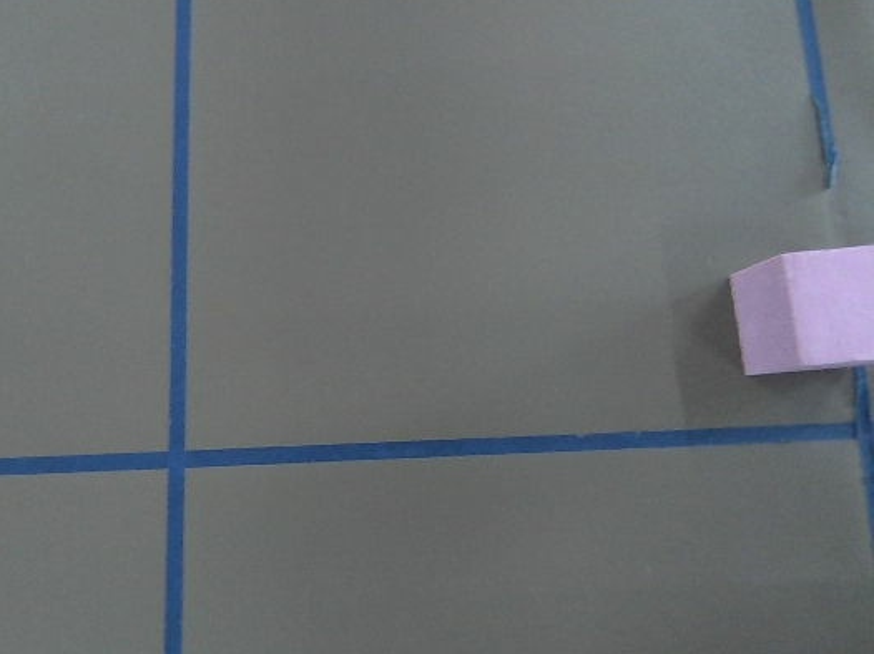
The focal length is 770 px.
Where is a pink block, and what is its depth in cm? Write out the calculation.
Pixel: (805, 302)
Endpoints: (800, 253), (811, 369)
Size in pixels = √((811 − 800)² + (369 − 253)²) = 117 px
Actual size ≈ 6.1 cm
Depth = focal length × actual size ÷ size in pixels = 770 × 6.1 ÷ 117 = 40.1 cm
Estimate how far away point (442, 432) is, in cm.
45.4
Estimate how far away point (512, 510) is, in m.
0.45
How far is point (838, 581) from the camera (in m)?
0.43
